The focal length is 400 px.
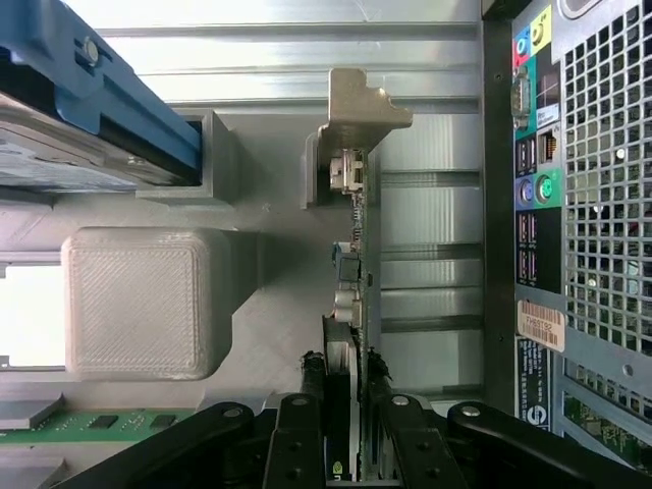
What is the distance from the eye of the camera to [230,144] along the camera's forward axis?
7.81 inches

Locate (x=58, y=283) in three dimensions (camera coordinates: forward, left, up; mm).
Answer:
(193, 130, -17)

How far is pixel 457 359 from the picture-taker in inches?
8.75

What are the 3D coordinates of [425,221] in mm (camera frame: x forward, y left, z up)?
(220, -55, 15)

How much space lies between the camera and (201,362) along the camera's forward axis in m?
0.073

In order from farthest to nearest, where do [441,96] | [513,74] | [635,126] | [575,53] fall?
[441,96] → [513,74] → [575,53] → [635,126]

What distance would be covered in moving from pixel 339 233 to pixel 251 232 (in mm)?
46

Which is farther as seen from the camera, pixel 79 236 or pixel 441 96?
pixel 441 96

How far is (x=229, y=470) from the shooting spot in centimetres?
9.4

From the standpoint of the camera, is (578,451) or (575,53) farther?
(575,53)

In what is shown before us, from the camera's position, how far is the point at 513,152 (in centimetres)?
20.0

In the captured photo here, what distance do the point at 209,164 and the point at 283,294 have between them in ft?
0.259

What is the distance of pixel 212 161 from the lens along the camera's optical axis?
0.562 feet

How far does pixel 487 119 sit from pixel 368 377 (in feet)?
0.470

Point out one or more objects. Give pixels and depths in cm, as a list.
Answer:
- gpu (357, 266): 14.6 cm

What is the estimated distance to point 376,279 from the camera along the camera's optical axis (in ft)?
0.709

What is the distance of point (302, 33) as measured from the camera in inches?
8.42
